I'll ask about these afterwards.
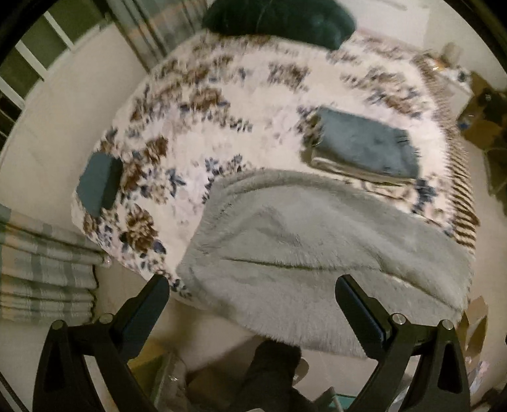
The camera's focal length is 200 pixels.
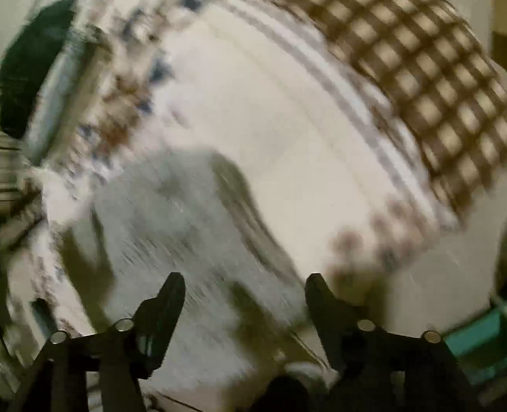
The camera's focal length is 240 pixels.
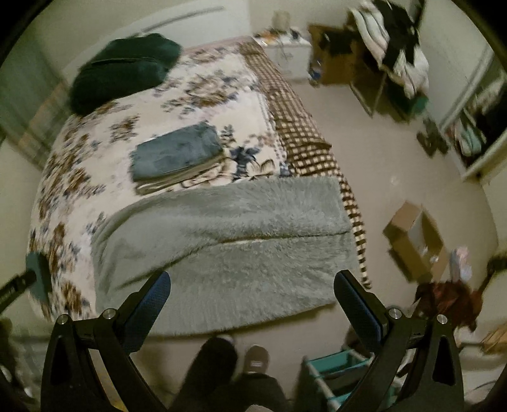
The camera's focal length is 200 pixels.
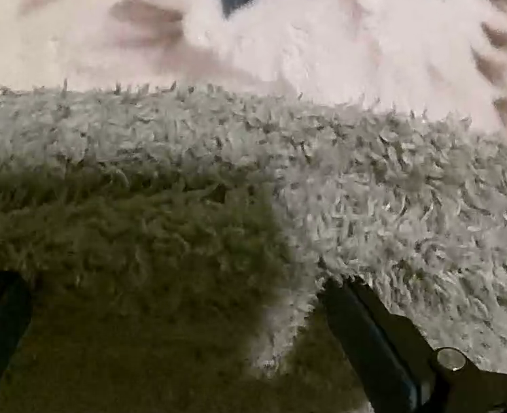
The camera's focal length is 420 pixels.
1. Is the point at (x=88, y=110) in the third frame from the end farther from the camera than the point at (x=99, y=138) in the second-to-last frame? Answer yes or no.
No.
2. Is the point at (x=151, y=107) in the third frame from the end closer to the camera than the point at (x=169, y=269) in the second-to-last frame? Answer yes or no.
Yes.
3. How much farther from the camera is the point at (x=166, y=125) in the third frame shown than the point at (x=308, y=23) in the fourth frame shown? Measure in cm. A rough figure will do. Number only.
54
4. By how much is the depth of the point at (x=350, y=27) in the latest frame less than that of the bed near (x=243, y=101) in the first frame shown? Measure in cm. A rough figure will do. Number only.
54
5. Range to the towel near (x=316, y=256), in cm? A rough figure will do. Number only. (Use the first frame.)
45
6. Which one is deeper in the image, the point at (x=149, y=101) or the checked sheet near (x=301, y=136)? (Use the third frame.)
point at (x=149, y=101)
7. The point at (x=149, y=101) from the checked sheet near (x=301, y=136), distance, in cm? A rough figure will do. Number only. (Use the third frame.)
77
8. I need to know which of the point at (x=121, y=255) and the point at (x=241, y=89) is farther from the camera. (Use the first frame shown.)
point at (x=241, y=89)
